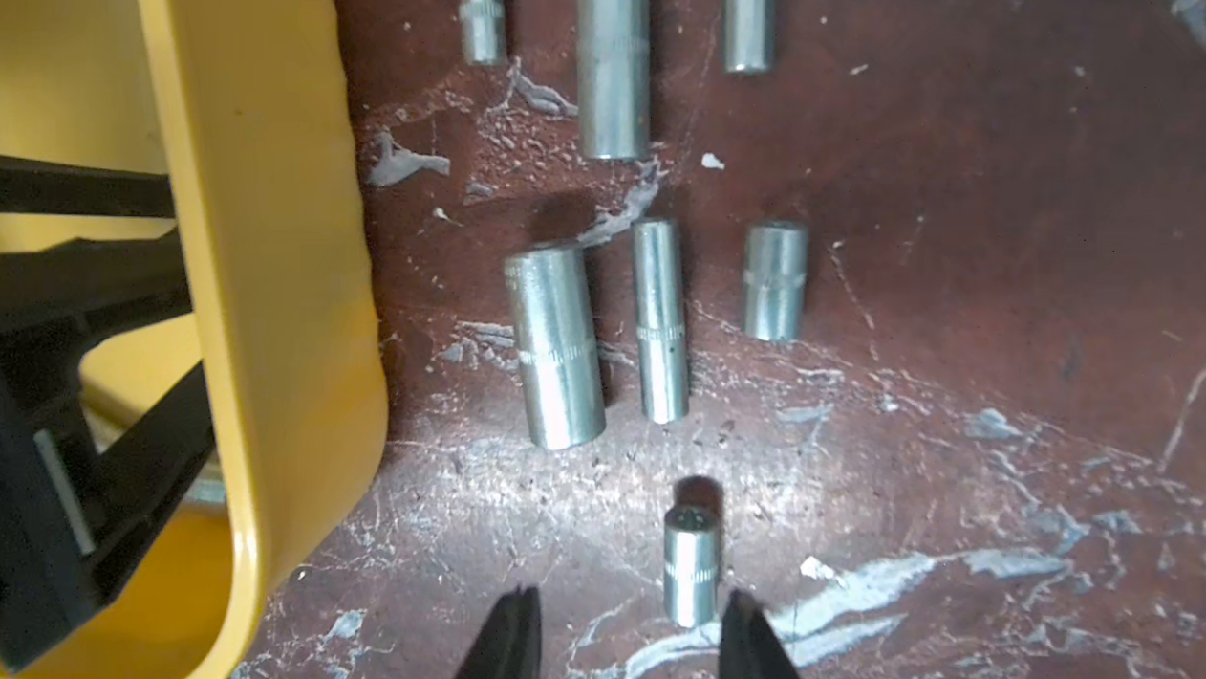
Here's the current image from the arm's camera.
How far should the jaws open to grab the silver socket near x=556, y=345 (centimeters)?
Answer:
1.9 cm
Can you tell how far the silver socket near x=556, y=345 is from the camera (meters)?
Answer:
0.158 m
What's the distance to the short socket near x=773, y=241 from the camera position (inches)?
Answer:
5.7 in
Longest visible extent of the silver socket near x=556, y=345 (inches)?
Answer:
1.9 in
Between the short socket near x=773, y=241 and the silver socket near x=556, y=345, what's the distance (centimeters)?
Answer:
5.7 cm
